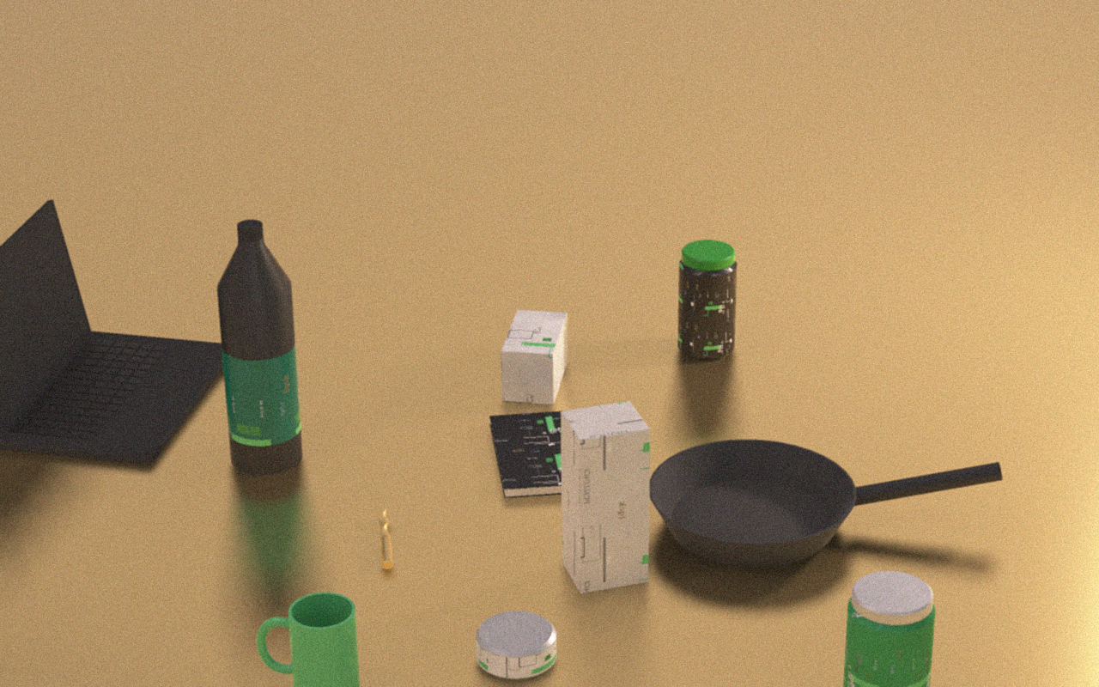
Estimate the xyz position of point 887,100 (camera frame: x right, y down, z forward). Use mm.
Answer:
(570, -411, 3949)

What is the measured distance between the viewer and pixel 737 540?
2.677 metres

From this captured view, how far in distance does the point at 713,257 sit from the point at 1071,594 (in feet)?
2.304

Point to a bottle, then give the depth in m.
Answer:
[259, 357], 2.760 m

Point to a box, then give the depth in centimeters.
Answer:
[534, 357], 295.7 centimeters

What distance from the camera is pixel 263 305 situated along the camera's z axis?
273.2 cm

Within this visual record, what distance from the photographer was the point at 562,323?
3.030 meters

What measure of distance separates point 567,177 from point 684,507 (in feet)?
3.373

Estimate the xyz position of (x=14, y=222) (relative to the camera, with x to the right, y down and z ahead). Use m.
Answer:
(-0.805, -0.182, 3.521)

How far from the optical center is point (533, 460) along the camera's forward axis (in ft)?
9.284

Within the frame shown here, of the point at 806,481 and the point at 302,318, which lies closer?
the point at 806,481

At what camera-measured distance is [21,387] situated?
2969mm

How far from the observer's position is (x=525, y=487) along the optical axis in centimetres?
277.3

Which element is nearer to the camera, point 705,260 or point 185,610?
point 185,610

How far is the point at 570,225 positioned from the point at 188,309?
600mm

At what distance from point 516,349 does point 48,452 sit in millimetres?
594

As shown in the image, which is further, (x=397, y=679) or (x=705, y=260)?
(x=705, y=260)

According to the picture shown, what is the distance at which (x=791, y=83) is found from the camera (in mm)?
4024

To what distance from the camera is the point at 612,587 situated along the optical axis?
259.6cm
